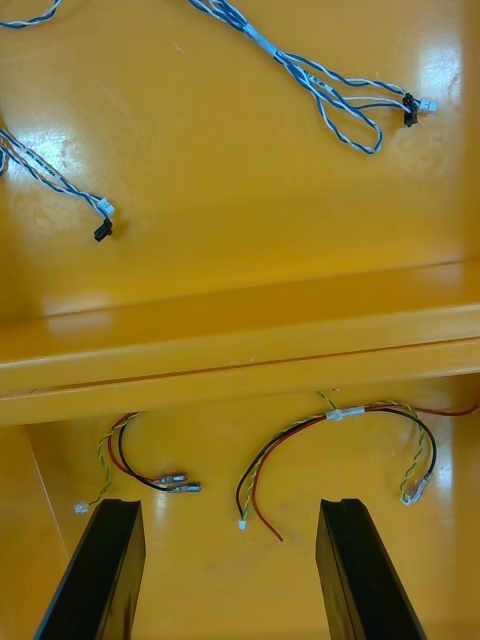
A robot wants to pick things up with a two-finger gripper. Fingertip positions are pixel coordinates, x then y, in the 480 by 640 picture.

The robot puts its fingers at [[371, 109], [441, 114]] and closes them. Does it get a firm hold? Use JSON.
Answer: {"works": false, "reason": "slips"}

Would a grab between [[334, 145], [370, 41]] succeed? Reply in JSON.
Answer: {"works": false, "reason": "misses"}

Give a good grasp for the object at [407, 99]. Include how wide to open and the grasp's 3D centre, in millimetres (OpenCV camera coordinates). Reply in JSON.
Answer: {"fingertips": [[390, 162], [427, 59]], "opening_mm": 49, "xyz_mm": [88, -104, 195]}

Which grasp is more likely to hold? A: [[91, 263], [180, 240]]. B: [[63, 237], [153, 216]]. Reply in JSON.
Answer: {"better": "B", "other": "misses"}

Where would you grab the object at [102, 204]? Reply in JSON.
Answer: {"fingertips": [[80, 208], [123, 236]]}

